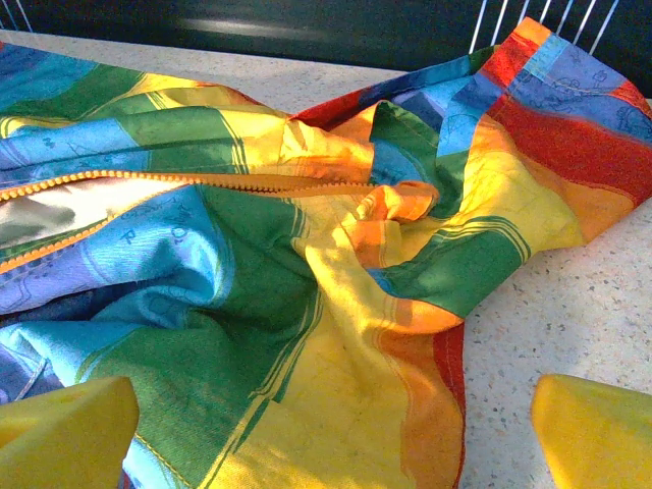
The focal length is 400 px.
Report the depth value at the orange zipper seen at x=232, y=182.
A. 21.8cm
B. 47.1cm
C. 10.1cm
A
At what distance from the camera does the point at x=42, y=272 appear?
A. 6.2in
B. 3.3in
A
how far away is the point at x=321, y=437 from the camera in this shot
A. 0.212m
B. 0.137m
B
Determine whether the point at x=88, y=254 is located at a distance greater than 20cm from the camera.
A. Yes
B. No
B
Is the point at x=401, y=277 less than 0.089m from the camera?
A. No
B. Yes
A
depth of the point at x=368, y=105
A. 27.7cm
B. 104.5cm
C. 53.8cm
A
